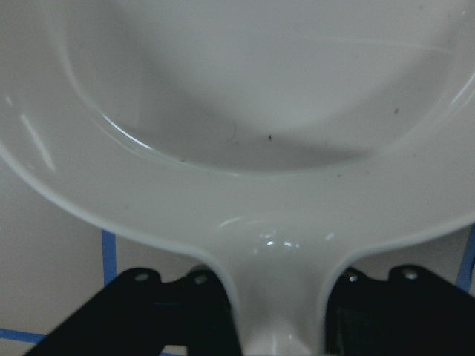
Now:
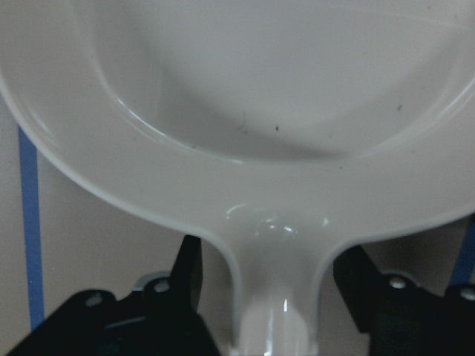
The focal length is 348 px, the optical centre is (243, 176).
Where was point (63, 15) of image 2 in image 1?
out of view
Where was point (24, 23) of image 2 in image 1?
out of view
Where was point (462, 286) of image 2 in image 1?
on the gripper
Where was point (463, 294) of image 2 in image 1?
on the gripper
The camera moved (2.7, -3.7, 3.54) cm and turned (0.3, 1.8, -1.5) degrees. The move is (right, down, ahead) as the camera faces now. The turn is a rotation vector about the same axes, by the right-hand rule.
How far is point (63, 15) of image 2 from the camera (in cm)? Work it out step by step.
In image 1: out of view, so can't triangulate
Depth ≈ 14.7 cm
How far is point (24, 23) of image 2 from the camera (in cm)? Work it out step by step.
In image 1: out of view, so can't triangulate
Depth ≈ 13.8 cm
